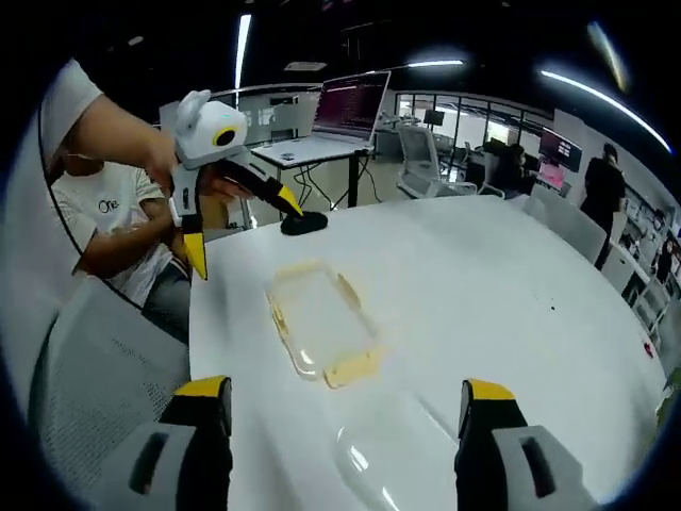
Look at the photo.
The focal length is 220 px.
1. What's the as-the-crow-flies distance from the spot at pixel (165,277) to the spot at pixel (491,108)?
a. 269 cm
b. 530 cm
b
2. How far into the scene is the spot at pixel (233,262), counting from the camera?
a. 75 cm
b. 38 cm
b
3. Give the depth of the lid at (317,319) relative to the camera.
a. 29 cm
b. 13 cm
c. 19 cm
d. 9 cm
a
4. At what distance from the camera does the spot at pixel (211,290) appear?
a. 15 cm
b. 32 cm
b
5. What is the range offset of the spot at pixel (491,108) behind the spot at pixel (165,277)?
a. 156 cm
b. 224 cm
b
